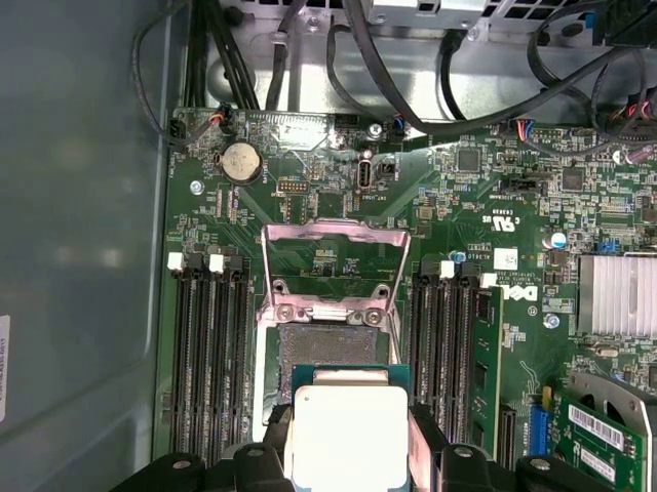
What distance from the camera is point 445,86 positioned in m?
0.230

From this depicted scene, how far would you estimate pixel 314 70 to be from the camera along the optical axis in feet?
0.780

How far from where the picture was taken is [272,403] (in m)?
0.217

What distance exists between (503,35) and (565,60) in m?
0.040

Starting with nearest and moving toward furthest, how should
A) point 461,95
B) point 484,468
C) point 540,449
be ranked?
1. point 484,468
2. point 540,449
3. point 461,95

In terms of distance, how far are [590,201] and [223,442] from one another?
240mm

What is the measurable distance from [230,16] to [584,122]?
21.9cm

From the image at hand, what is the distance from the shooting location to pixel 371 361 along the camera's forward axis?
21.7cm

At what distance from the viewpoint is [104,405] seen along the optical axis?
0.171 meters

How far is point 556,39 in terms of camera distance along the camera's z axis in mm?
241

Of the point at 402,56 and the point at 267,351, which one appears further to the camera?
the point at 402,56

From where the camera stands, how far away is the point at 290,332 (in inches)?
8.49

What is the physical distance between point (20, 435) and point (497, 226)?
223 millimetres

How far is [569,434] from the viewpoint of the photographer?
0.625ft

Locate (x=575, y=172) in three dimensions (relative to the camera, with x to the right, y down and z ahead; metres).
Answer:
(0.138, -0.044, 0.224)

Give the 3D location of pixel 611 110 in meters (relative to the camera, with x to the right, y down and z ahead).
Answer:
(0.166, -0.083, 0.234)

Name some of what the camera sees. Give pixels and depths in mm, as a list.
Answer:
- cpu (349, 437): 150 mm
- open socket (330, 343): 216 mm
